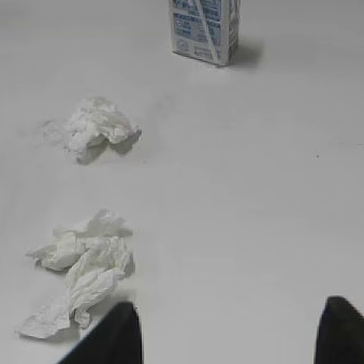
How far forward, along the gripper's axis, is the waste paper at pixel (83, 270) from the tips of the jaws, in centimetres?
22.7 centimetres
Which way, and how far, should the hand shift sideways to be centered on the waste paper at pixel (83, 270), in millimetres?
Left 100 millimetres
